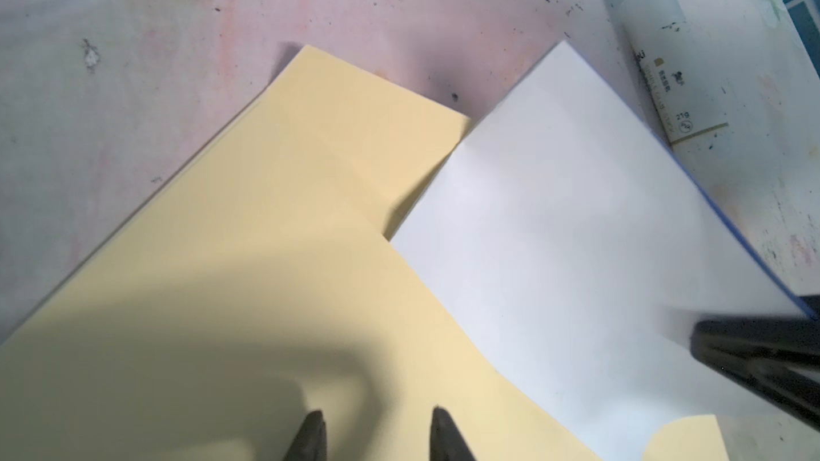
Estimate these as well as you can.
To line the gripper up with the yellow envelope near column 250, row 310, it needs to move 3.1 cm left.
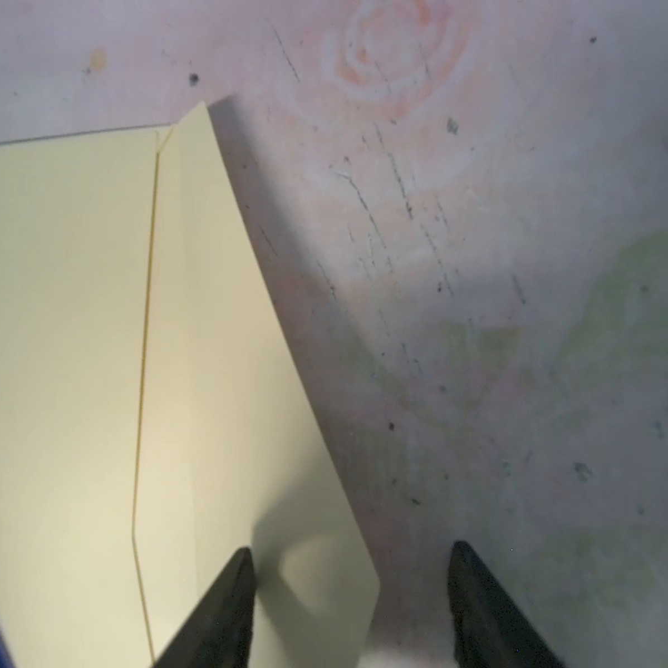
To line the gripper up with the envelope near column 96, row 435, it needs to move 7.2 cm left.
